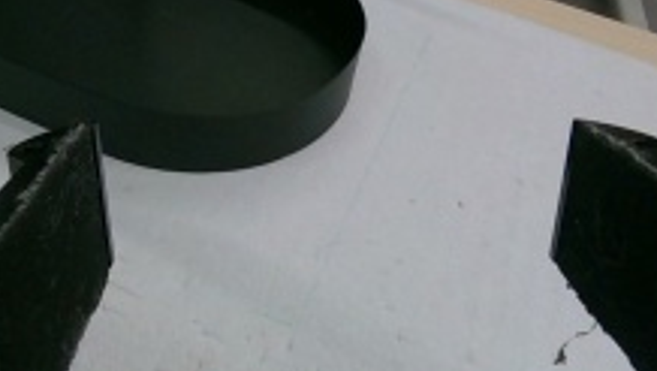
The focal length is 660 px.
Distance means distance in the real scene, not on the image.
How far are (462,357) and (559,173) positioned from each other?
0.377ft

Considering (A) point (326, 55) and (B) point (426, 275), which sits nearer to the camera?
(B) point (426, 275)

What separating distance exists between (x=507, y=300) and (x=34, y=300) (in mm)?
194

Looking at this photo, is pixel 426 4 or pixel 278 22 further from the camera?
pixel 426 4

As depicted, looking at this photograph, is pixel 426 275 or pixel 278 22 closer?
pixel 426 275

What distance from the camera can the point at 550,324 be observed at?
0.239 metres

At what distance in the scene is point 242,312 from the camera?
21.8 centimetres

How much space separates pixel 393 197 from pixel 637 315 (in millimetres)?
176

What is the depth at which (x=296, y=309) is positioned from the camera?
0.731 ft

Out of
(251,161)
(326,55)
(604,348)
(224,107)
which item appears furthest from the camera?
(326,55)

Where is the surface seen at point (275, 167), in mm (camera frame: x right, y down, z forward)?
(-22, -7, 269)

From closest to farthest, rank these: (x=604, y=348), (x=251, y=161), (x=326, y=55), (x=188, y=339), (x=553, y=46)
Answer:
(x=188, y=339), (x=604, y=348), (x=251, y=161), (x=326, y=55), (x=553, y=46)

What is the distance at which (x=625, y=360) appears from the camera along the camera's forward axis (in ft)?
0.767

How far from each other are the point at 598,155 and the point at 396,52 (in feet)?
0.822

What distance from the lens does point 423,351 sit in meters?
0.221

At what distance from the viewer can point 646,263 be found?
0.092 metres

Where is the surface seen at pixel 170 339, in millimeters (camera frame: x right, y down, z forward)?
(-51, 49, 206)

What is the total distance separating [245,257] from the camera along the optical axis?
234 mm

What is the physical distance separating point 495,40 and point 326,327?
21.7 cm

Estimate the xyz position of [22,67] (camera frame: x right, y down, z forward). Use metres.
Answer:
(-0.115, -0.044, 0.239)

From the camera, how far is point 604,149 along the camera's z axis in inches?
3.99

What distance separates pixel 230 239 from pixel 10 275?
164 millimetres

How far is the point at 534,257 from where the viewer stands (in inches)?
10.27
